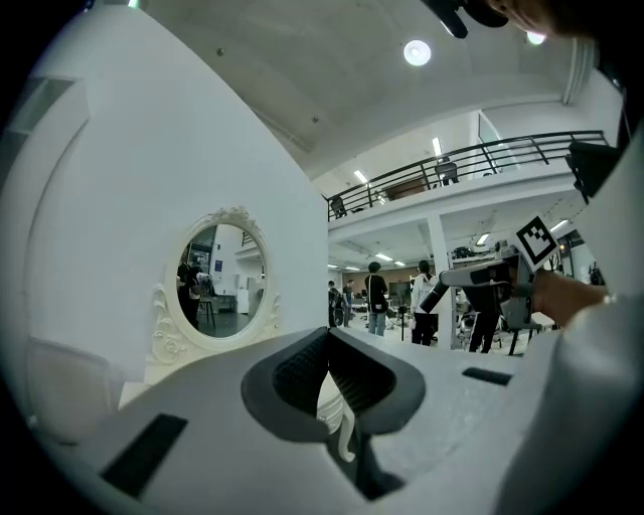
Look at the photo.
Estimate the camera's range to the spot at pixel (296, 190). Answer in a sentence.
The spot at pixel (296, 190) sits about 1.12 metres away.
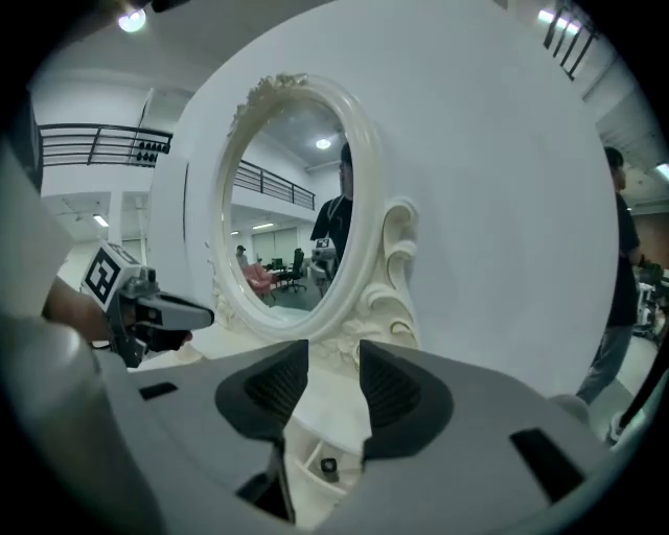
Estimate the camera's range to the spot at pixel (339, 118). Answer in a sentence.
The spot at pixel (339, 118) sits about 0.24 metres away.
